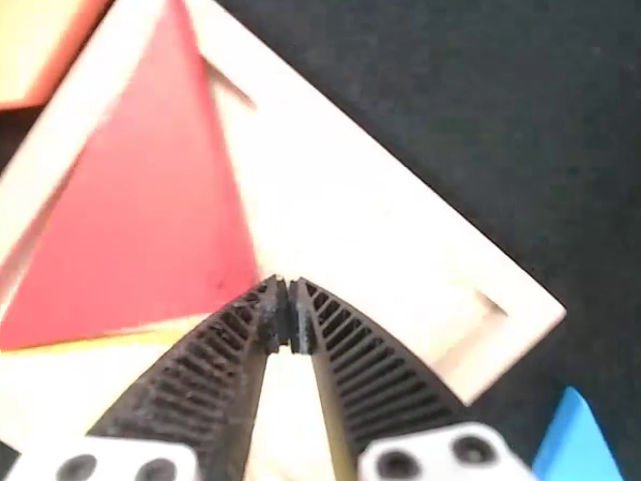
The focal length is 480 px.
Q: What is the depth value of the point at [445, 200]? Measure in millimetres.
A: 122 millimetres
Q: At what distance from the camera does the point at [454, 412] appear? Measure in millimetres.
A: 86 millimetres
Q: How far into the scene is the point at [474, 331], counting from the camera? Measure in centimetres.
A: 13.1 centimetres
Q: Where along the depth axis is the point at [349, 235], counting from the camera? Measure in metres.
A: 0.123 metres
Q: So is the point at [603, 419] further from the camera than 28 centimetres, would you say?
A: no
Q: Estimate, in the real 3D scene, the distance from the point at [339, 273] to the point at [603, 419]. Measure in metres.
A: 0.089 metres
